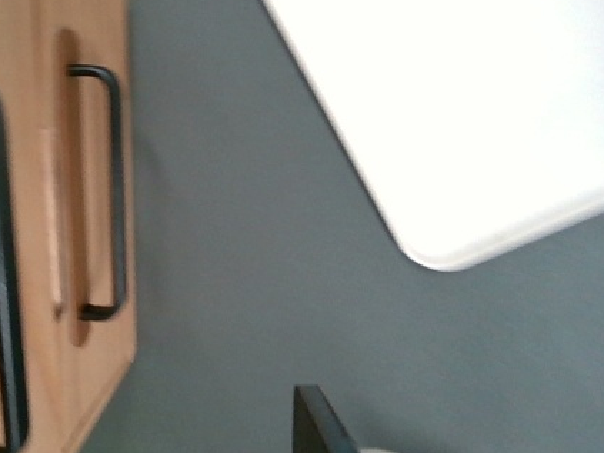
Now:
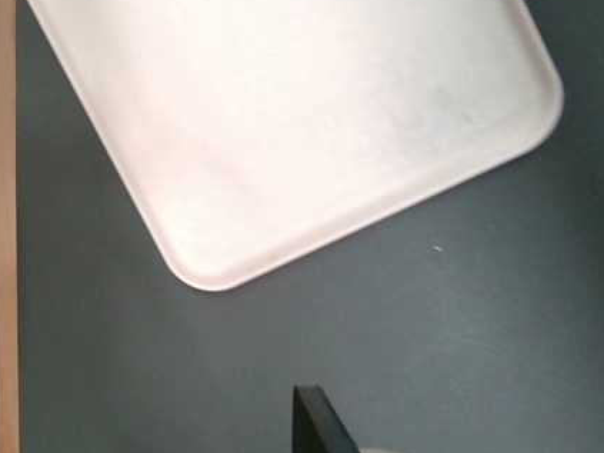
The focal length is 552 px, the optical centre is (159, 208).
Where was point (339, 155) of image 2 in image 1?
[575, 146]
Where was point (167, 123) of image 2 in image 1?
[406, 121]
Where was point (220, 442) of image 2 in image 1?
[439, 401]
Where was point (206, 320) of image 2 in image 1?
[432, 295]
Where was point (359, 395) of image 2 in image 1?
[579, 362]
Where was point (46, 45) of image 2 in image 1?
[291, 52]
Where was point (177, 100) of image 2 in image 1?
[417, 100]
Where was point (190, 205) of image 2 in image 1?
[424, 193]
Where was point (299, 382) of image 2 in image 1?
[519, 350]
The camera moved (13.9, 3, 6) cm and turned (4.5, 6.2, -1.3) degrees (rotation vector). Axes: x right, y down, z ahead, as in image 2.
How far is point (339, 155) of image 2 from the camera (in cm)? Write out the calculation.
Same point in image 1: (575, 146)
Lens distortion: too large to triangulate
Depth by eye ≈ 37.3 cm
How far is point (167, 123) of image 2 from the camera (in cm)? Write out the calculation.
Same point in image 1: (406, 121)
Lens distortion: small
Corrected for the turn = (406, 121) rotated by (-4.5, -6.2, 1.3) degrees = (337, 172)
Disparity in x = 337 - 167 = 170 px
Pixels from centre = 337 - 159 = 178 px
Depth = (focal length * move right - pixels from centre * move ahead) / disparity = (552 * 13.9 - 178 * 6) / 170 = (7672.8 - 1068) / 170 = 6604.8 / 170 = 38.9 cm
